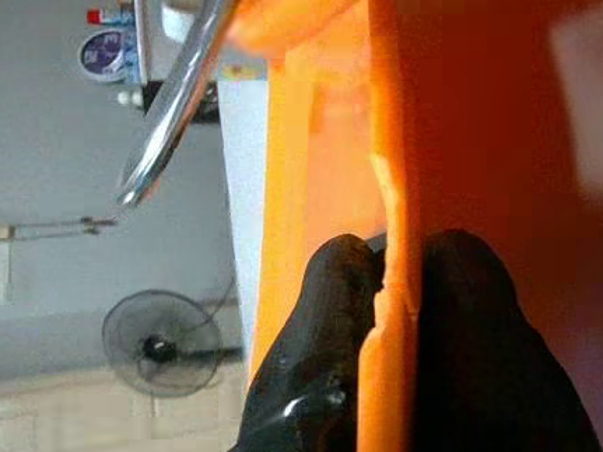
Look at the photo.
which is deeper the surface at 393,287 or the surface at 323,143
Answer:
surface at 323,143
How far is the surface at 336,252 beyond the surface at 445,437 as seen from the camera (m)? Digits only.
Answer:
0.021
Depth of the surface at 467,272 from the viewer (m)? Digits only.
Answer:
0.073
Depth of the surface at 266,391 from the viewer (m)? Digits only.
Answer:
0.065
